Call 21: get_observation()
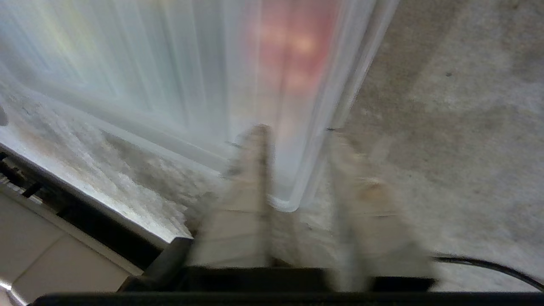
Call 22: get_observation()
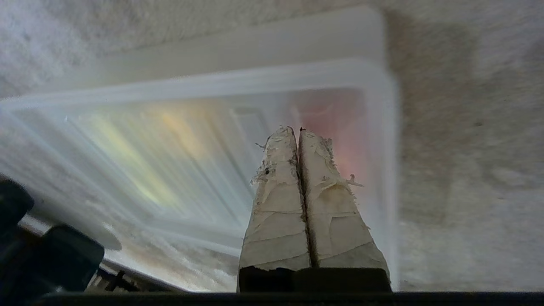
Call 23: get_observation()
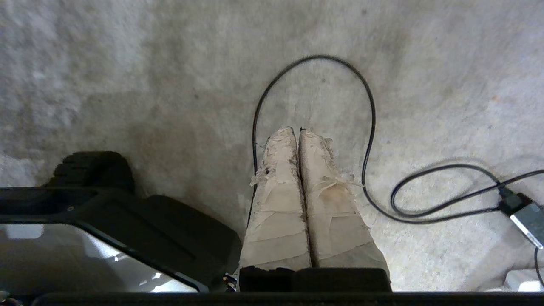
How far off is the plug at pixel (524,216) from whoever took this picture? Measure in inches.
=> 18.9 inches
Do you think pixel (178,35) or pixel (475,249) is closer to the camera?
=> Pixel (178,35)
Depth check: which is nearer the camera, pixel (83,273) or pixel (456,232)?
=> Pixel (83,273)
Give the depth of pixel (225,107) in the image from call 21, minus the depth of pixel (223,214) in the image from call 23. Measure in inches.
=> -9.8 inches
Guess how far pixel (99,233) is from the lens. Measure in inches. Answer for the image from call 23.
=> 10.7 inches
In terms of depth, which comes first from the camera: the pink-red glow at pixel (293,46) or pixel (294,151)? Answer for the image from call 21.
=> The pink-red glow at pixel (293,46)
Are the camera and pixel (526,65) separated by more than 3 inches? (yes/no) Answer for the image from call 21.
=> Yes
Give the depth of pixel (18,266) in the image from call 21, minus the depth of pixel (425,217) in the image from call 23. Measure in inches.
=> 9.6 inches
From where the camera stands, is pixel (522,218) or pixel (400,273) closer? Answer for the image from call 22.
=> Pixel (522,218)
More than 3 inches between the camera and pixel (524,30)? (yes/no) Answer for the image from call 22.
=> Yes
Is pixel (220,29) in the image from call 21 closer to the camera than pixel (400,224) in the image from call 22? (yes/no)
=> Yes
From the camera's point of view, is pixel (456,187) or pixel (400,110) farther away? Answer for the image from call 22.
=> Pixel (456,187)
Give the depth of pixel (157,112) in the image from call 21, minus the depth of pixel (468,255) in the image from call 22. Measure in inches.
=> 4.0 inches
